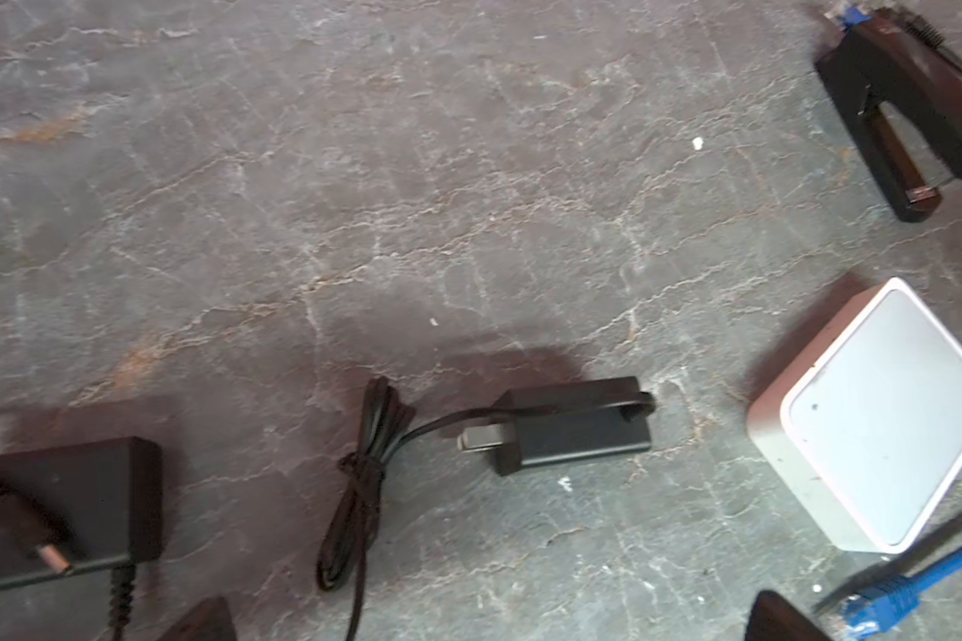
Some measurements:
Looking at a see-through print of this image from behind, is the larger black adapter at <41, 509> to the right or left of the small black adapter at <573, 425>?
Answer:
right
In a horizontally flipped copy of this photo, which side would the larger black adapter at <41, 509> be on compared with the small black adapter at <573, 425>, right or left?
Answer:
right
